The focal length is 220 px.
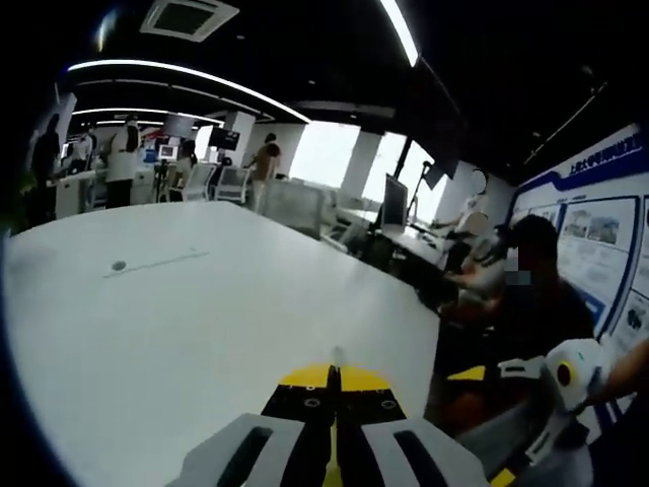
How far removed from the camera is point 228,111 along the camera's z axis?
14.814 feet

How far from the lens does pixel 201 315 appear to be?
287mm

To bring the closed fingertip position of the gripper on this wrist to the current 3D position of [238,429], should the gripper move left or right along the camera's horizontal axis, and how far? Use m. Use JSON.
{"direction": "left", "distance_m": 0.027}

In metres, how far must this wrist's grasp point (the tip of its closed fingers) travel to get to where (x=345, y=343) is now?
0.24

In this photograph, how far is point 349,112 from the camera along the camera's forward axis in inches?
147.87

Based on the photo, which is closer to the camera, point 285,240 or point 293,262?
point 293,262

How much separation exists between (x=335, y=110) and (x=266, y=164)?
7.326ft

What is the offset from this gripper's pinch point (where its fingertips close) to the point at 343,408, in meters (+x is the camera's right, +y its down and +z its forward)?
(0.005, 0.001, -0.059)

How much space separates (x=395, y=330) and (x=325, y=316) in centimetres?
15.5

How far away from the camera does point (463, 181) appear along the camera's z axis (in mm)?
3621

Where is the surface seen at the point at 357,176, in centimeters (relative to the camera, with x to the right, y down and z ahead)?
(49.4, -200.2, 453.3)

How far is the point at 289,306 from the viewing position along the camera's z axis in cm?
39.4

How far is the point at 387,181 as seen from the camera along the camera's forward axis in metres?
0.79

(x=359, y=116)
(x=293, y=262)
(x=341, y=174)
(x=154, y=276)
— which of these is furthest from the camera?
(x=341, y=174)

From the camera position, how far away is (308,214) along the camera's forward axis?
1536 millimetres

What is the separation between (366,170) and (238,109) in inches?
160.60

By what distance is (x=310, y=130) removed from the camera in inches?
184.67

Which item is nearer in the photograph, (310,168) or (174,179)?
(174,179)

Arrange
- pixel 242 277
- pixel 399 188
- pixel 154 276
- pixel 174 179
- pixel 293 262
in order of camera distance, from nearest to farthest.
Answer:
pixel 154 276 < pixel 242 277 < pixel 293 262 < pixel 399 188 < pixel 174 179

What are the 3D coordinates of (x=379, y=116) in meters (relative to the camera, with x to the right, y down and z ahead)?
(0.900, -3.028, 3.539)

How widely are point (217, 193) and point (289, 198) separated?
6.068ft

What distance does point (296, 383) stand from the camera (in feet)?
0.28

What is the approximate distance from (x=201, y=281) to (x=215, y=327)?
5.22 inches

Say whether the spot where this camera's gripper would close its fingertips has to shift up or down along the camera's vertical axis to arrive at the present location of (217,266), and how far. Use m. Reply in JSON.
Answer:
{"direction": "up", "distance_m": 0.047}

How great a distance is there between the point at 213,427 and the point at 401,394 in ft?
0.83

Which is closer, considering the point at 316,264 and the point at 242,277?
the point at 242,277

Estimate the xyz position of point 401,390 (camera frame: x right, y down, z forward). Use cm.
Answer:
(9.9, 18.9, 27.5)
